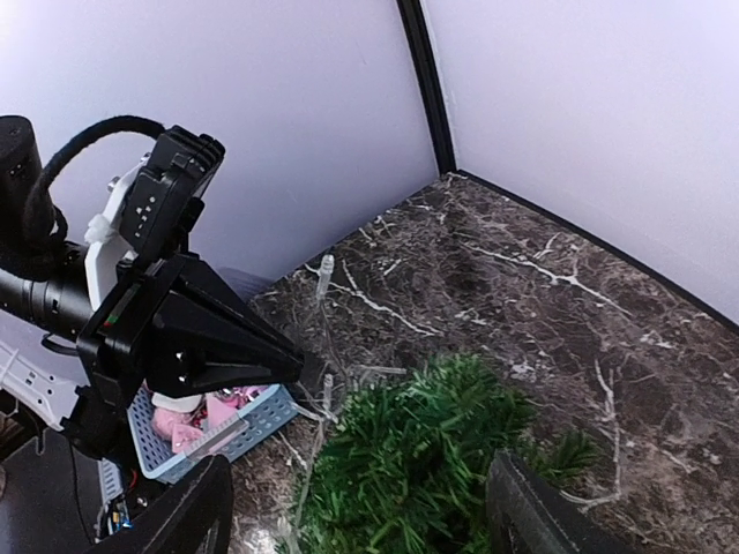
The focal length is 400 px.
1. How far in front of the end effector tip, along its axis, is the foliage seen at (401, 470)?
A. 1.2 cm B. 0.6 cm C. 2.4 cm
C
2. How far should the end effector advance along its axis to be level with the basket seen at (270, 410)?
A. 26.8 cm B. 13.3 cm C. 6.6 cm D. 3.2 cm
A
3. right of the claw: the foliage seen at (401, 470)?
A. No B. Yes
B
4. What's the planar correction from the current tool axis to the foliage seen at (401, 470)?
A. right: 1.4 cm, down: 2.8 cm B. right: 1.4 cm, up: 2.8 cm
A
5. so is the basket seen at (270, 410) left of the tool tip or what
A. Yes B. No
A
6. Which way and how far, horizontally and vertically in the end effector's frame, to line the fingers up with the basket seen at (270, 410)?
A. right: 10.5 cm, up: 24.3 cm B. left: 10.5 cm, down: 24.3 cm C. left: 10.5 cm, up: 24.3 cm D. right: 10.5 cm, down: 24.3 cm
B
